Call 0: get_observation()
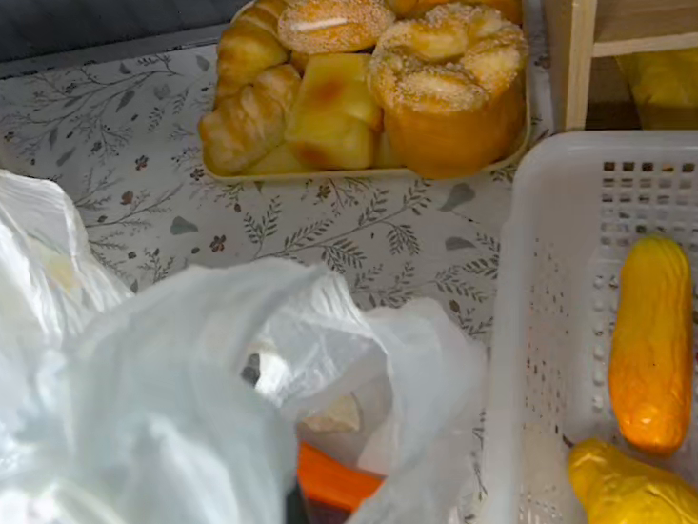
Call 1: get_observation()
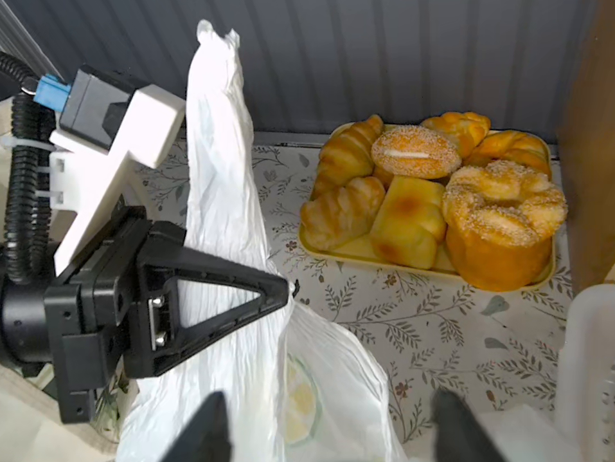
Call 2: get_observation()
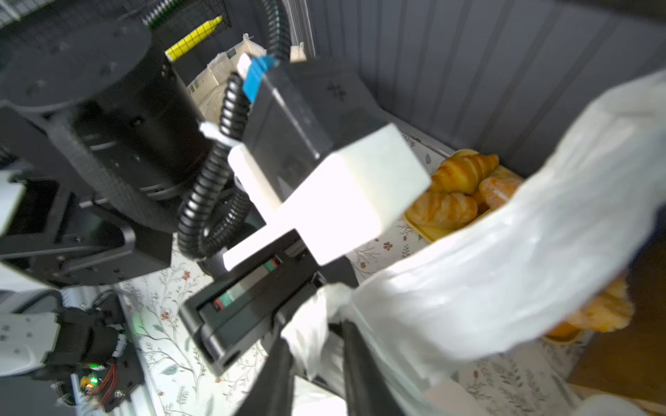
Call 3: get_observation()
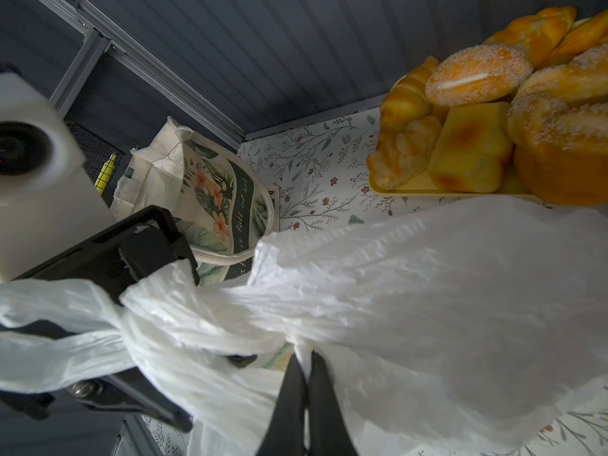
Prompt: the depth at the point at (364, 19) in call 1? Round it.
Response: Approx. 51cm

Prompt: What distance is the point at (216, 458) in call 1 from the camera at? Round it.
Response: Approx. 9cm

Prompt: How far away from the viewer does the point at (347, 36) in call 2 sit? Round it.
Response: Approx. 58cm

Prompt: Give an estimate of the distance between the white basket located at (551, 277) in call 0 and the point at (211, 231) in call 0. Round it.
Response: Approx. 30cm

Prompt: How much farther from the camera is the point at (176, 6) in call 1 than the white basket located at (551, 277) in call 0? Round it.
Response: 14cm

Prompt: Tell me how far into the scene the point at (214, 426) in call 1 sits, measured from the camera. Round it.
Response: Approx. 9cm

